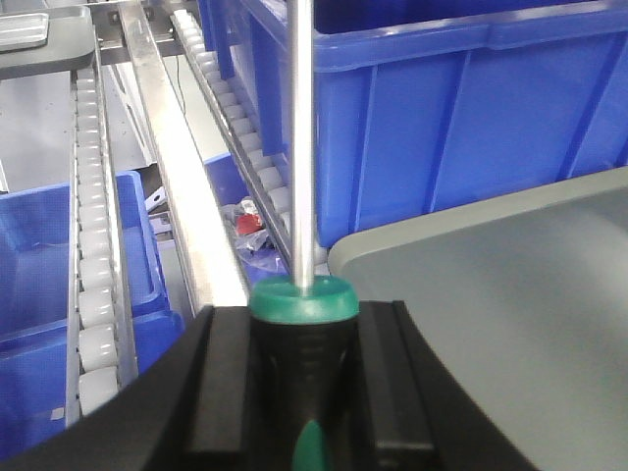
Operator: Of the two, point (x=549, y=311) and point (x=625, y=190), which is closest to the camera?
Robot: point (x=549, y=311)
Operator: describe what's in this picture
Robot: A wrist camera view of a dark gripper with a green-rimmed suction cup on a metal rod, above a grey tray, with blue bins and roller tracks around it.
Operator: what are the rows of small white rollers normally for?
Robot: sliding bins or trays along
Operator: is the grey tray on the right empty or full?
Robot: looks empty in the visible part
